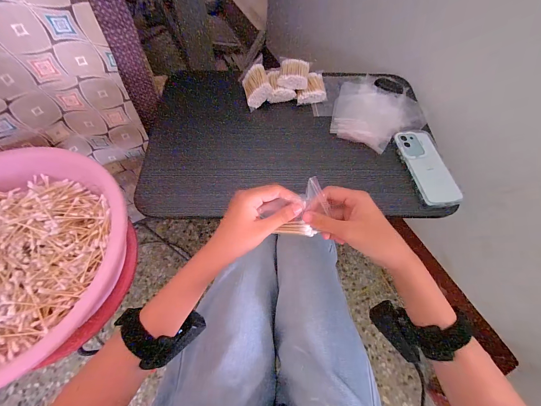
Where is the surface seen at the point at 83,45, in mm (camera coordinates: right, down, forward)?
(-298, -252, 376)

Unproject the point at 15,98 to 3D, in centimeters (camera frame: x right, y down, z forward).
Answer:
(-39.8, -16.3, 36.8)

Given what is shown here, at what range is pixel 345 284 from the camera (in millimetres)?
827

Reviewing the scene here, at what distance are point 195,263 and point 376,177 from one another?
1.213 ft

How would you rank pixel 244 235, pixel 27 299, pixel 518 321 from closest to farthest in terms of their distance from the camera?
pixel 244 235 → pixel 27 299 → pixel 518 321

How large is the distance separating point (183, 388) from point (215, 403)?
0.233 ft

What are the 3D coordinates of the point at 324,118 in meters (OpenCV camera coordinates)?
(0.117, -0.181, 0.501)

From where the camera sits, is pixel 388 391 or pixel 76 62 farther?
pixel 388 391

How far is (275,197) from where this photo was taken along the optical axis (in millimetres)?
278

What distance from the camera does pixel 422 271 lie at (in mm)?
251

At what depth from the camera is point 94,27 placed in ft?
1.175

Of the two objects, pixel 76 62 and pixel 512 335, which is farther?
pixel 512 335

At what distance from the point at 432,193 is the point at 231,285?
0.390 metres

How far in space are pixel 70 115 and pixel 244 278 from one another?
442 mm

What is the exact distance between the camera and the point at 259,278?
1.285 feet

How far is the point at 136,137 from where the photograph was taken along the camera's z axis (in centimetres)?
54.0

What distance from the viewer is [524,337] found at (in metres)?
0.541

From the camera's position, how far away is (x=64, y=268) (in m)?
0.349

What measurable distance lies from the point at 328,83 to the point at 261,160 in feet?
0.777

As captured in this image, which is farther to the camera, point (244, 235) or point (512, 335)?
point (512, 335)

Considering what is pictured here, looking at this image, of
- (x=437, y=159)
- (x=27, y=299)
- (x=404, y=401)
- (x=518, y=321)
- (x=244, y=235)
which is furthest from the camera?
(x=404, y=401)

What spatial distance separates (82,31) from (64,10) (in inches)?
1.17

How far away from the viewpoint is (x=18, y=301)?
30.8 centimetres
